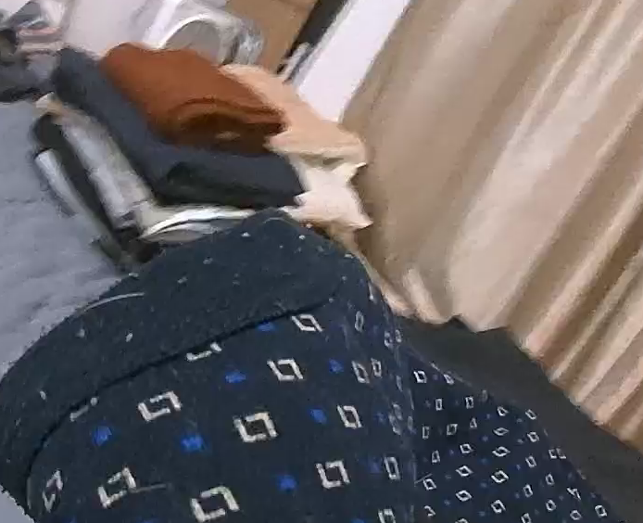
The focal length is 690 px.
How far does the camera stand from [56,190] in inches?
36.19

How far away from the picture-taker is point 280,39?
1951 millimetres

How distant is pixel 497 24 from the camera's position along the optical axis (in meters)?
1.600

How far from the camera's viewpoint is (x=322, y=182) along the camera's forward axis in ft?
5.512

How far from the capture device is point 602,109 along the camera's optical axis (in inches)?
56.09

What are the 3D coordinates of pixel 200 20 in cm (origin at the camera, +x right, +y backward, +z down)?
(-32.4, -176.4, -64.9)

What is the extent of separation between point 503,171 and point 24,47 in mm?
1177

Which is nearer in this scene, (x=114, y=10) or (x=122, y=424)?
(x=122, y=424)

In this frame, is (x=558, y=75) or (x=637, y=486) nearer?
(x=637, y=486)

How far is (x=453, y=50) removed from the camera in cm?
167.1

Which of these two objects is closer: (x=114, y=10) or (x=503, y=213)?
(x=503, y=213)

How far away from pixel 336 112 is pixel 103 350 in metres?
1.870

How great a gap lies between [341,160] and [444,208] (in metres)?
0.302

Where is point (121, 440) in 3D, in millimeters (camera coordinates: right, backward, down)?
(-24, -77, 21)

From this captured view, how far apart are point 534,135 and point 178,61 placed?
91.0 cm

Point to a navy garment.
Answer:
[237, 447]

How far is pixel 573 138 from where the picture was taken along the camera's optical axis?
1.459m

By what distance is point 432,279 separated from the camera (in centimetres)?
163.2
